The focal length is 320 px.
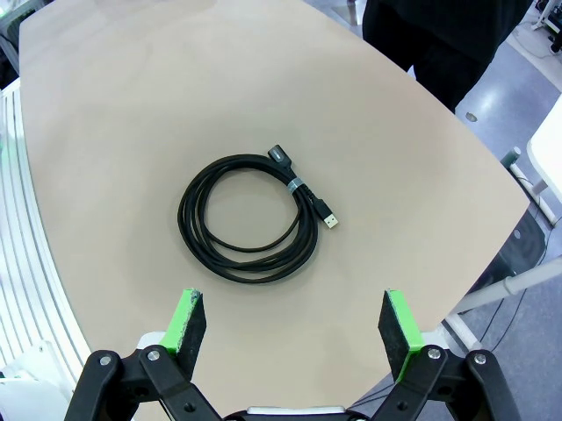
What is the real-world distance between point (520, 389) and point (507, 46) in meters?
2.760

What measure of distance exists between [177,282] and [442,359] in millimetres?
294

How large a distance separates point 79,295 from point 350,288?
1.021ft

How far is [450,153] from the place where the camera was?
410mm

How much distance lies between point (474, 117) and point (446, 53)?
1.350 m

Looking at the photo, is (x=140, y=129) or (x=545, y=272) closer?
(x=140, y=129)

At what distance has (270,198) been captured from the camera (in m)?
0.370

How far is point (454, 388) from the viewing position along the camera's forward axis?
0.263 ft

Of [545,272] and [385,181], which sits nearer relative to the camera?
[385,181]

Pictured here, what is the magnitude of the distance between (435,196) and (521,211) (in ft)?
0.525

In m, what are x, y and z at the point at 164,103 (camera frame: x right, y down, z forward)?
(-0.173, -0.168, 0.425)

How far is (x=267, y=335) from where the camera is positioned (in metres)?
0.308

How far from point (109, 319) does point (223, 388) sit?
0.146m

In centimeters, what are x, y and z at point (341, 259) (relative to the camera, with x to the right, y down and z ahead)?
(6.5, 4.5, 34.4)

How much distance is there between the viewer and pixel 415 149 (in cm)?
40.8

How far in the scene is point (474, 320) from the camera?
1.144 metres

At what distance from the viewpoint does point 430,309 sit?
32.3 centimetres

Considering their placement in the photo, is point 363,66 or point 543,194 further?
point 543,194

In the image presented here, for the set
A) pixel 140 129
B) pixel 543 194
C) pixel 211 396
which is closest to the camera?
pixel 211 396

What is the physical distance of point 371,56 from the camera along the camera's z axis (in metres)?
0.486

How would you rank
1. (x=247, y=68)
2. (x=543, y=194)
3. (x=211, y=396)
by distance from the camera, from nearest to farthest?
(x=211, y=396) < (x=247, y=68) < (x=543, y=194)

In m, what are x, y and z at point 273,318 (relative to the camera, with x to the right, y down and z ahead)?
(-0.009, 0.104, 0.315)

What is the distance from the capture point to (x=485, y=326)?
1131mm
